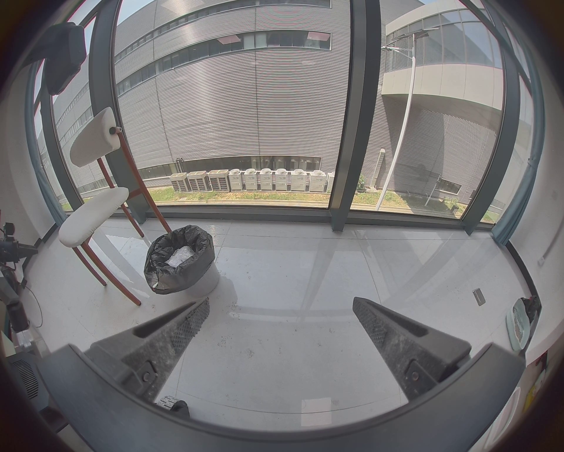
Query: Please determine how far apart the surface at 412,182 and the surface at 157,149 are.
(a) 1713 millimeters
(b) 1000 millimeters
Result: (a)
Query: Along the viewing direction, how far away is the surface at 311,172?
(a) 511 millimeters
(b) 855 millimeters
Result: (b)
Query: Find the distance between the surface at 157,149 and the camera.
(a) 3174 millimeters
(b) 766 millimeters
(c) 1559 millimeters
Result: (b)
